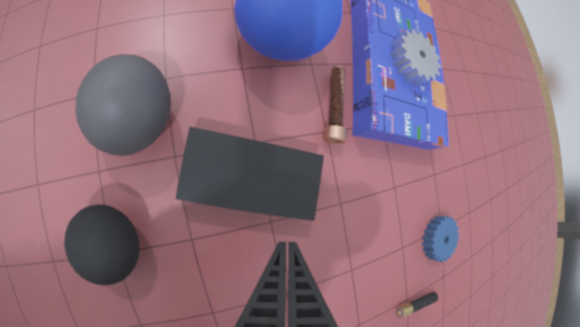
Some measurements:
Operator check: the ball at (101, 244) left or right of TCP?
left

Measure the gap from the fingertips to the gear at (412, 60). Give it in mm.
148

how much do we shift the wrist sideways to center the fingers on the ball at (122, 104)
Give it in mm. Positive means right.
-69

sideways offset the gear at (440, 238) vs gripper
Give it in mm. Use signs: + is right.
+128

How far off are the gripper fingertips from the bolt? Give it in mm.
95

